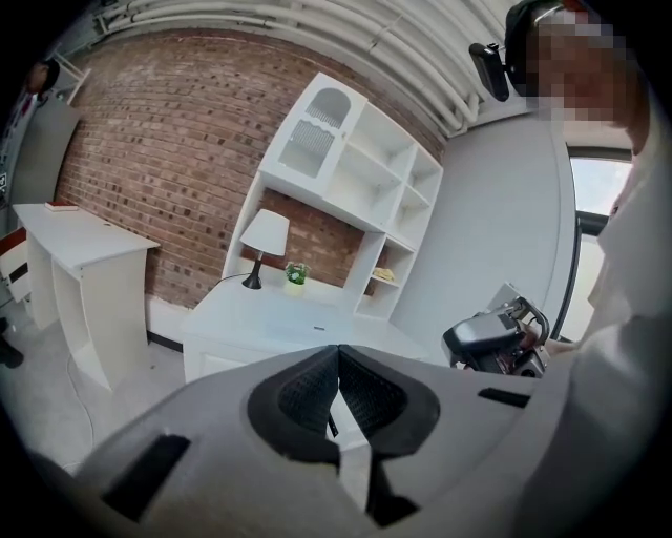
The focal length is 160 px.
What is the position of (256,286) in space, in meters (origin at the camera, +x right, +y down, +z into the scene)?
(-0.389, 0.085, 0.719)

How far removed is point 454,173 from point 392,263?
1101 mm

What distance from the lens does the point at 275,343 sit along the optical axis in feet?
1.41

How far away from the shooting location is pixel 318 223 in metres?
1.02

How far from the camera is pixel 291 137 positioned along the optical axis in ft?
1.85

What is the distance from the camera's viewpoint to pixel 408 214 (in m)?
1.11

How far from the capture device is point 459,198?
108.8 centimetres

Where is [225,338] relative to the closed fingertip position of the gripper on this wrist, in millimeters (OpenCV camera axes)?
(-303, 132, 238)

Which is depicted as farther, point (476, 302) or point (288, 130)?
point (476, 302)

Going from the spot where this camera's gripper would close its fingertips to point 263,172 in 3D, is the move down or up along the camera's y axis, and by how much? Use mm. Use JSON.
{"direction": "up", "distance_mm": 462}

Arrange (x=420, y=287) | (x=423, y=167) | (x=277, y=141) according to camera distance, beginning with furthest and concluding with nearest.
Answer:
(x=420, y=287)
(x=423, y=167)
(x=277, y=141)

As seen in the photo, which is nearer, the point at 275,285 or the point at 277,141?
the point at 277,141

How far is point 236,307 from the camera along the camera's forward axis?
507 mm

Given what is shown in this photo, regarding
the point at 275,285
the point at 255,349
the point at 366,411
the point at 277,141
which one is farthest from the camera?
the point at 275,285

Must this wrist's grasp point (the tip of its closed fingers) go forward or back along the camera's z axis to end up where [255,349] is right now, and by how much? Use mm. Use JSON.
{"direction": "forward", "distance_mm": 269}

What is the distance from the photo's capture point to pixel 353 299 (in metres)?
0.95

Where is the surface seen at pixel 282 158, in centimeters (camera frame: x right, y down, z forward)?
(-23.0, -47.5, 57.8)

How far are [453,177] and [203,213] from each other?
201.3cm

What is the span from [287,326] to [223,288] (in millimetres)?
324

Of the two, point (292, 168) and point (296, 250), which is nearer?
point (292, 168)

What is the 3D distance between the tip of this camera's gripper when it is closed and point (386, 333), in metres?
0.81

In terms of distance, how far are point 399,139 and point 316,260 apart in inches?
39.30

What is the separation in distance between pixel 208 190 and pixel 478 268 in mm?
1786

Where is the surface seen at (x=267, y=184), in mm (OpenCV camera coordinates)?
(-372, -453, 750)

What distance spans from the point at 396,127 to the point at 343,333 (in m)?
1.19

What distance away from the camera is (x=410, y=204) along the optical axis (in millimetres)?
1067

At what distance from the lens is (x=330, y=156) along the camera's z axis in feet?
2.09
